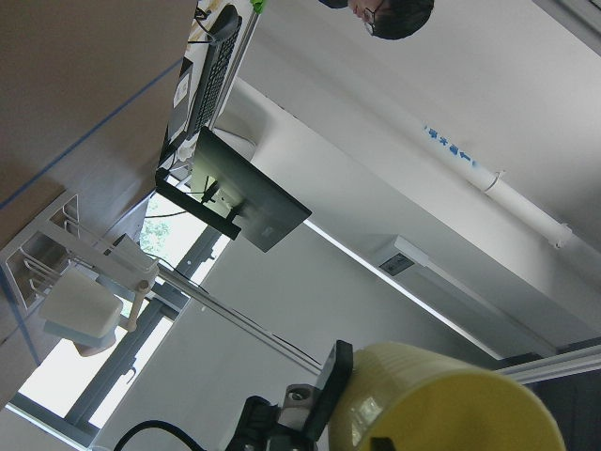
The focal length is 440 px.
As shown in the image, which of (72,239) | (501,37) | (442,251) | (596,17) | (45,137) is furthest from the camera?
(442,251)

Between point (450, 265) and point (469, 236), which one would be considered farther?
point (450, 265)

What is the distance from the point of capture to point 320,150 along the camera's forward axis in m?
2.444

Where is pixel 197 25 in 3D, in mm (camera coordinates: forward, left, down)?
(969, 229, -449)

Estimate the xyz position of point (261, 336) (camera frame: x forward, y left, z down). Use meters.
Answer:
(1.357, 0.122, 0.338)

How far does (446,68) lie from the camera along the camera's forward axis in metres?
2.516

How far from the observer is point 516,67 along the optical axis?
92.61 inches

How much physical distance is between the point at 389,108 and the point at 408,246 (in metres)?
0.826

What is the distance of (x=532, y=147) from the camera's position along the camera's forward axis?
2632 millimetres

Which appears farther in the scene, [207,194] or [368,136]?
[368,136]

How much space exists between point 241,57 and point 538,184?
2194 mm

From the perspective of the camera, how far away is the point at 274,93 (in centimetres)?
235.5

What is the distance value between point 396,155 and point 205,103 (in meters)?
1.433

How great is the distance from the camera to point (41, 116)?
1.496 ft

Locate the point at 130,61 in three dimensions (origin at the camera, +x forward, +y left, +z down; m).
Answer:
(0.558, 0.219, -0.213)

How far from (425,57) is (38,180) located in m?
2.425

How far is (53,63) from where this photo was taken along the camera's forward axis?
1.374 feet

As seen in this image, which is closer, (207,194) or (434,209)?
(207,194)

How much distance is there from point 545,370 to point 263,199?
704 millimetres

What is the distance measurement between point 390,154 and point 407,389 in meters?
2.355

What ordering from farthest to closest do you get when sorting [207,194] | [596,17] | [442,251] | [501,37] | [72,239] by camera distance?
[442,251] → [501,37] → [207,194] → [72,239] → [596,17]

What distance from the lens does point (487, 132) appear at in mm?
2684

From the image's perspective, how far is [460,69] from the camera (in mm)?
2492
